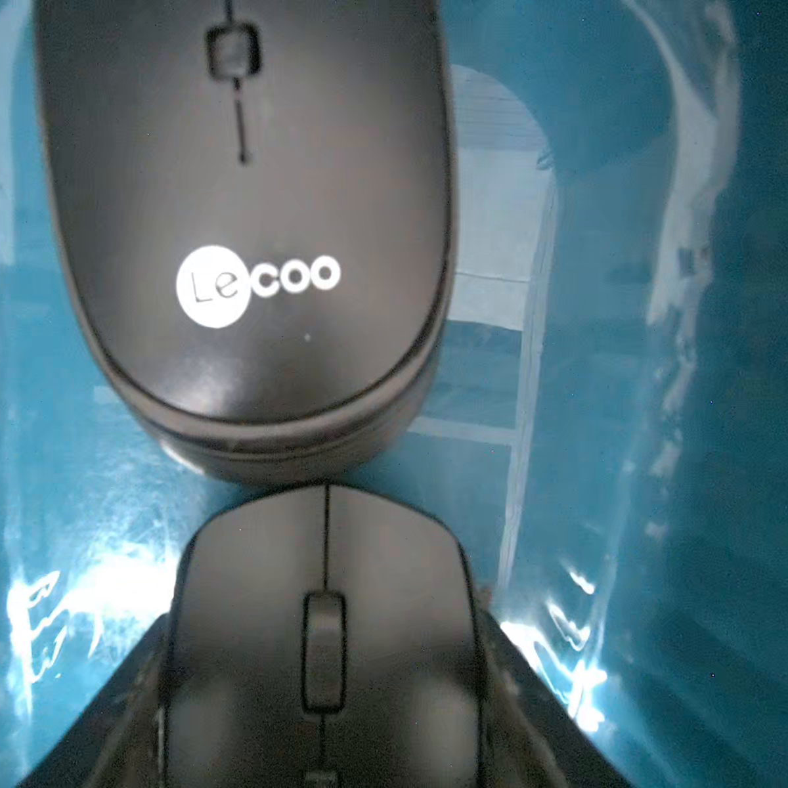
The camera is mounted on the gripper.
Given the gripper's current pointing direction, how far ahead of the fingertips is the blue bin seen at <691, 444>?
About 1.0 cm along the axis.
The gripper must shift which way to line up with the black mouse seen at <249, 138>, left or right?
Easy: left.
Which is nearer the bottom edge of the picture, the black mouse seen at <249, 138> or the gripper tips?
The gripper tips are nearer the bottom of the picture than the black mouse seen at <249, 138>.
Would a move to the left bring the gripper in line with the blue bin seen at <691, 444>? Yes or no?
no
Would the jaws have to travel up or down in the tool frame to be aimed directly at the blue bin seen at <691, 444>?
You'd move up.
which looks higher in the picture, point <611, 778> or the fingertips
In the picture, the fingertips appear higher than point <611, 778>.
